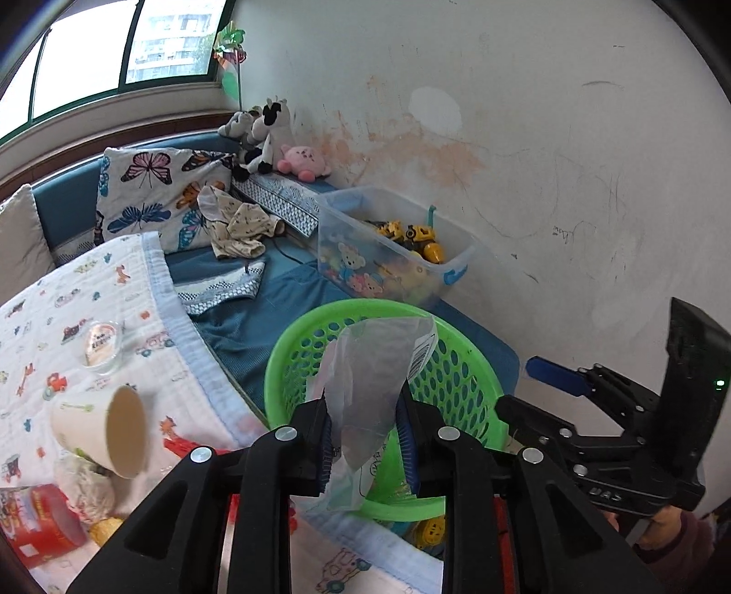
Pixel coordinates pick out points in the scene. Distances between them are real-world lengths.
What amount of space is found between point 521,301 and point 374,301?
0.647 metres

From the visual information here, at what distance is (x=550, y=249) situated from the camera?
2.207 ft

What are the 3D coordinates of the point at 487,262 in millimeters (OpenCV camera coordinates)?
(389, -155, 820)

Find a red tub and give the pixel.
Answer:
(42, 520)

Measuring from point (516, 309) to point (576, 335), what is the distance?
0.756ft

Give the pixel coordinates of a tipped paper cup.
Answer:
[108,430]

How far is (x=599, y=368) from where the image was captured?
0.171 meters

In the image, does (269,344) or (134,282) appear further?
(269,344)

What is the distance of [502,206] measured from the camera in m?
0.719

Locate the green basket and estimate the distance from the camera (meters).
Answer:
(319, 328), 0.333 meters

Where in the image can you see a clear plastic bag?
[375,364]

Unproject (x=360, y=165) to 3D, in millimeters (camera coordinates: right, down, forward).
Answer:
(-14, -548, 958)

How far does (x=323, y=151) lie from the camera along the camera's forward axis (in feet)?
3.371

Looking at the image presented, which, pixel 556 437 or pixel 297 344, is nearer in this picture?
pixel 556 437

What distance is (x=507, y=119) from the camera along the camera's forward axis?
1.909ft

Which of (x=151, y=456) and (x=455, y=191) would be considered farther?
(x=455, y=191)

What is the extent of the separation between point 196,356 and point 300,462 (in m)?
0.239

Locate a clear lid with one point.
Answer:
(103,345)

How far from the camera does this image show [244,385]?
0.556m

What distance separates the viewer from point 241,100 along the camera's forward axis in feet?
3.712

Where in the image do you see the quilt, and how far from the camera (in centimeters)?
[137, 284], 29.6 centimeters

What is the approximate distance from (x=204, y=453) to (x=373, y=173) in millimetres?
1035

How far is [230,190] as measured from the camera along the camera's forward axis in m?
1.046
